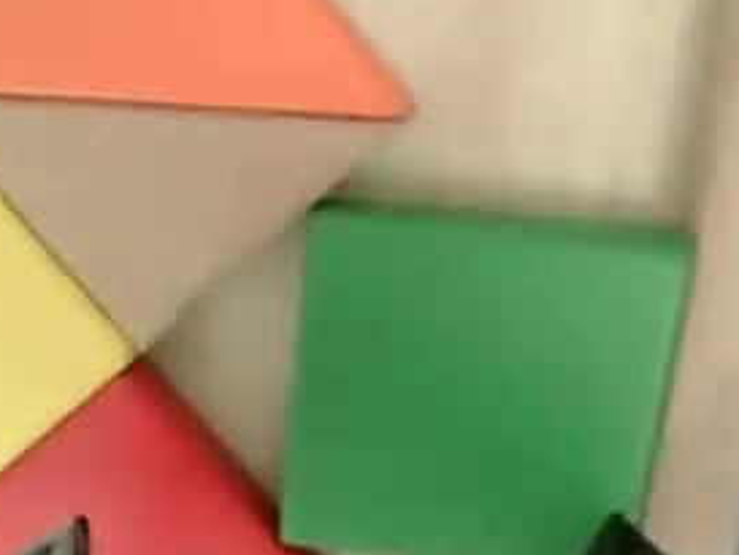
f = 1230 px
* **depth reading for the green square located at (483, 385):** 118 mm
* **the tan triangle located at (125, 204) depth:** 116 mm
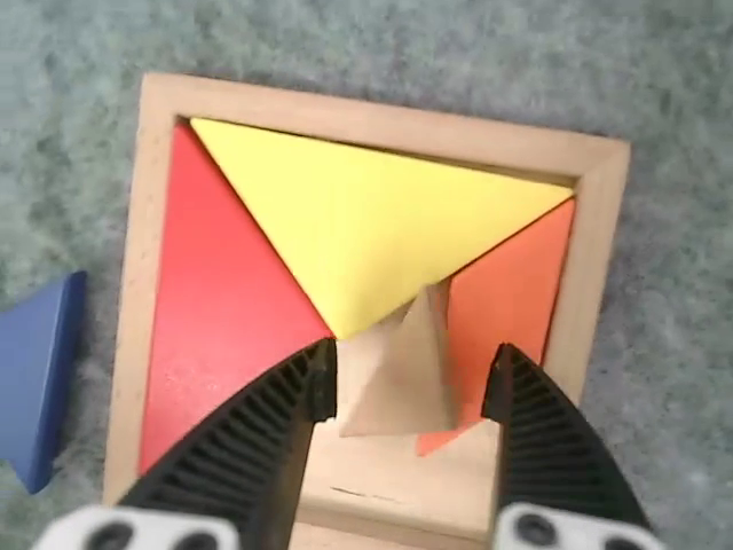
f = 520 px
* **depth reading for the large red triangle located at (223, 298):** 138 mm
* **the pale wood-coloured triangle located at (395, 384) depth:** 140 mm
